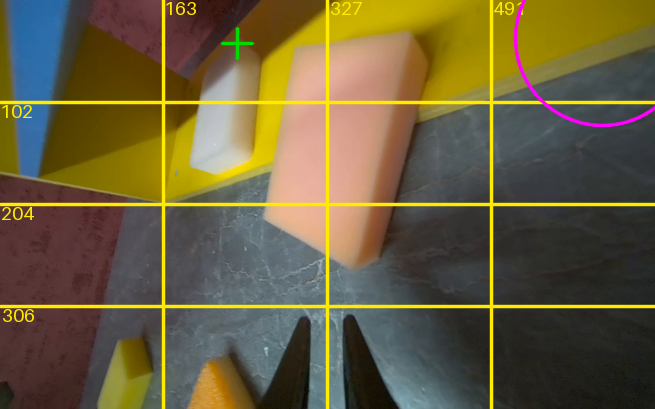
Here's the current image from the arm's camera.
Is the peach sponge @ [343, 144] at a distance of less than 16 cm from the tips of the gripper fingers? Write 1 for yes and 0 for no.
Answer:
1
